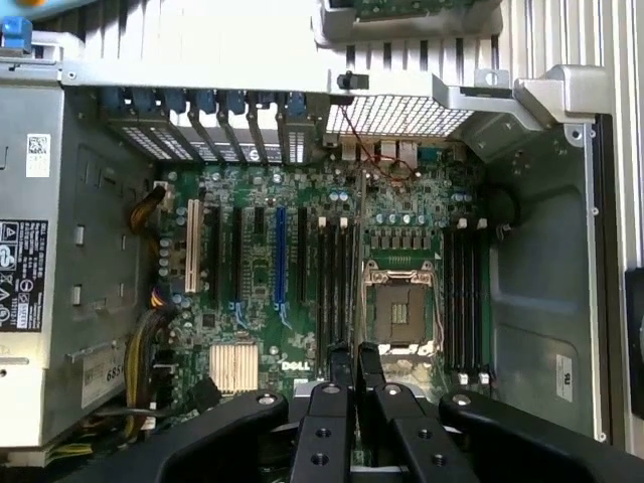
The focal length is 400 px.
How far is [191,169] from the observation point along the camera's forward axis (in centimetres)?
38.3

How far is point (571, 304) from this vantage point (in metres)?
0.272

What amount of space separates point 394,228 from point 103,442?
0.307 m

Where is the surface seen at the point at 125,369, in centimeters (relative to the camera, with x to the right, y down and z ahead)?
(-14.4, 9.1, 28.8)

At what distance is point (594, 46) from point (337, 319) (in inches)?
16.41

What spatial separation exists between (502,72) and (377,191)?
15.5 cm

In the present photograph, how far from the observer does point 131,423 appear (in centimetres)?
29.1

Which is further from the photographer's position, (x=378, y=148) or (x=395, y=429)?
(x=378, y=148)

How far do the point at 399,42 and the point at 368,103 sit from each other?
0.658ft

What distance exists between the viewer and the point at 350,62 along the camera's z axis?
419 mm

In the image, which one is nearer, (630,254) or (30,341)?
(30,341)

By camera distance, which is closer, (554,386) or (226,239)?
(554,386)

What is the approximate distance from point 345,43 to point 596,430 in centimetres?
40.1

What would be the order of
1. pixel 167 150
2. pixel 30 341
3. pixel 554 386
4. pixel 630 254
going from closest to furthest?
pixel 30 341 < pixel 554 386 < pixel 167 150 < pixel 630 254

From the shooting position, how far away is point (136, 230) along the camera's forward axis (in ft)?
1.068

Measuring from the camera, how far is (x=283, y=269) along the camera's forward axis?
37.3cm

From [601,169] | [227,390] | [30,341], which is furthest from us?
[227,390]

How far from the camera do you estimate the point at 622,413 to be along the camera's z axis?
0.782 ft

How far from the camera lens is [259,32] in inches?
16.26

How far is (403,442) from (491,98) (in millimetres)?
252

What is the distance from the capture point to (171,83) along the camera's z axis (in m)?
0.235

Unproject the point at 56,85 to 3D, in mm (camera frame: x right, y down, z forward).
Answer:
(-157, -96, 233)

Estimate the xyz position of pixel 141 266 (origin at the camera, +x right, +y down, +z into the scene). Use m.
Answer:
(-0.160, 0.018, 0.350)
